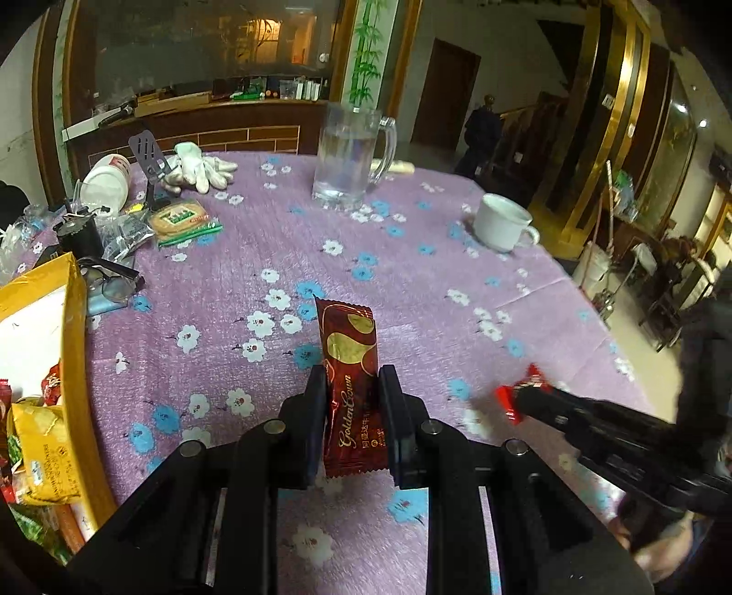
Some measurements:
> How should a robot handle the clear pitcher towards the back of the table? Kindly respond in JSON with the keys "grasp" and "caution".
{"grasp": "Hold it securely by the handle on its right side.", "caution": "Keep it upright and move it slowly, as it appears to contain liquid and may be breakable."}
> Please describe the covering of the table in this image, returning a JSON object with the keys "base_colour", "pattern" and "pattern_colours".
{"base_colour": "purple", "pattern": "floral", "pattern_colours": ["white", "blue"]}
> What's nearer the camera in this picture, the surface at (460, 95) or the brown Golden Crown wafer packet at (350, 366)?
brown Golden Crown wafer packet at (350, 366)
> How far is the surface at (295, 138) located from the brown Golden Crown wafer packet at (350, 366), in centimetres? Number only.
110.5
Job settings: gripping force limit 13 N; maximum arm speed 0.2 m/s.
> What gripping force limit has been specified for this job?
The limit is 13 N.
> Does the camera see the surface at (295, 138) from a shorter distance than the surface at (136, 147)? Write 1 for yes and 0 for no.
0
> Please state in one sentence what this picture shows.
A black two-fingered gripper is positioned at a dark red snack packet on a table with a floral cloth, with a pitcher, a white cup, gloves and other items around it, and a second gripper is visible on the right.
